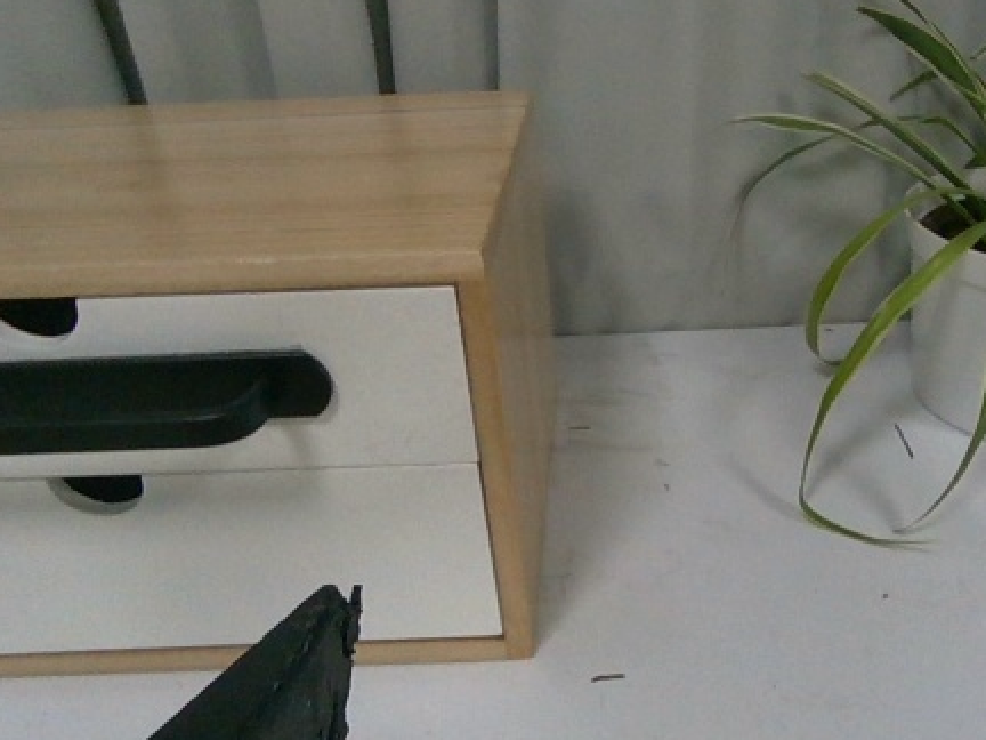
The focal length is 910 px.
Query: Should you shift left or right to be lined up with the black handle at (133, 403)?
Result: Left
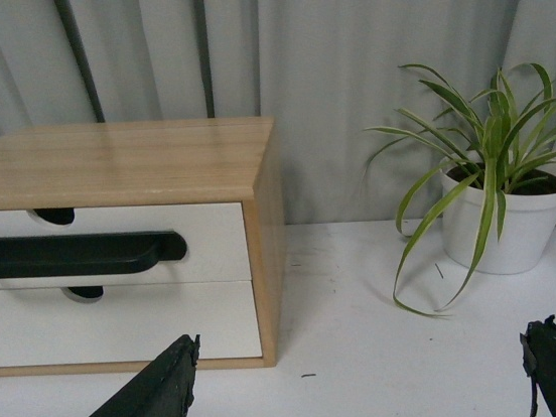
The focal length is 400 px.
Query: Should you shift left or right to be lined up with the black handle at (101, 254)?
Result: Left
